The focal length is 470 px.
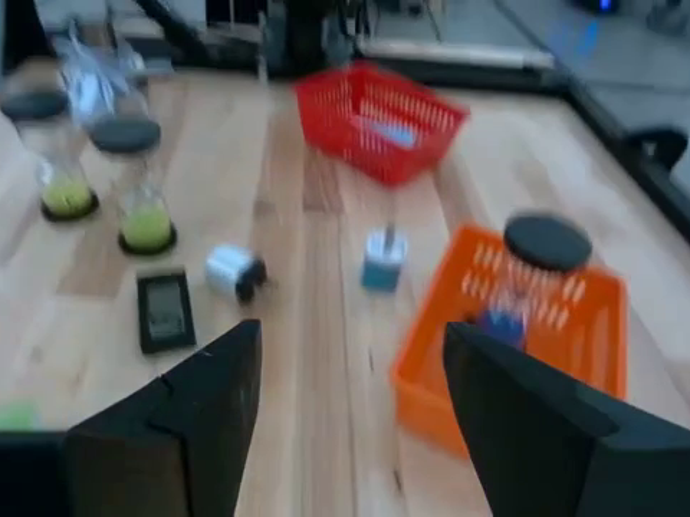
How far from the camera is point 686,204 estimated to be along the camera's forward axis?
473mm

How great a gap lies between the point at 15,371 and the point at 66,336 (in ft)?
0.115

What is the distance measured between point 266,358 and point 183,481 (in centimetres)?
25.0

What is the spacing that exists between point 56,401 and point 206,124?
34.2 cm

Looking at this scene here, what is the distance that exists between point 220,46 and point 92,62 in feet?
0.590

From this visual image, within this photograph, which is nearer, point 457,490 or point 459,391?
point 459,391

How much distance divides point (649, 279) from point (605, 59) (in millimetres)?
3784

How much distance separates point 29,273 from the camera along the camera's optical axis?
32.7 cm

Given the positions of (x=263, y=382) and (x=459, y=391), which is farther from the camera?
(x=263, y=382)

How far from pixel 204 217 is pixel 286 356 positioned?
6.22 inches

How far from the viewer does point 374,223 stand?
0.421 m

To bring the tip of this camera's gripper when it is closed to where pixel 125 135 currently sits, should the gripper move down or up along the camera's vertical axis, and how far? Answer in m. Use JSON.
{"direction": "up", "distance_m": 0.100}

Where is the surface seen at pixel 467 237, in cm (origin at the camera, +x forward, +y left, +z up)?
(34.1, -8.6, 1.5)

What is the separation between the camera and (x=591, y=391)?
75 mm

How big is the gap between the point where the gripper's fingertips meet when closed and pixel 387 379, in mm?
206

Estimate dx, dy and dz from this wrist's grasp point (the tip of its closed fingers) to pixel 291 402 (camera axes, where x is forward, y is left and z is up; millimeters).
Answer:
(174, 35, -69)

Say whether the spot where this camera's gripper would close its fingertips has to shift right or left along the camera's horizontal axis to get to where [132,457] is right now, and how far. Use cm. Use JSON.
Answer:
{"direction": "left", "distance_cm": 2.3}

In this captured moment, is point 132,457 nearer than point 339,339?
Yes

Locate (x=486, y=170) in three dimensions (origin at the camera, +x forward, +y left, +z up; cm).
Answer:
(51.1, -14.9, 9.4)

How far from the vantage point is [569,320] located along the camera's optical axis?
342mm

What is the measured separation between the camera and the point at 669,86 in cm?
326.7

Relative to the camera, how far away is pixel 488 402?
0.284 feet

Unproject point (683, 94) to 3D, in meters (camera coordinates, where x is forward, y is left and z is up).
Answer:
(3.192, -2.176, 1.063)

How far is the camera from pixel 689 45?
12.955ft

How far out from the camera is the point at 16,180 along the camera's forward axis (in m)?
0.400

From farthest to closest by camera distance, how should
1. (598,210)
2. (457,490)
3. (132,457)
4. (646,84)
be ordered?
(646,84) > (598,210) > (457,490) > (132,457)

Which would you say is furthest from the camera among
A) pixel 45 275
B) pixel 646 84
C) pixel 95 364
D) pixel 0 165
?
pixel 646 84
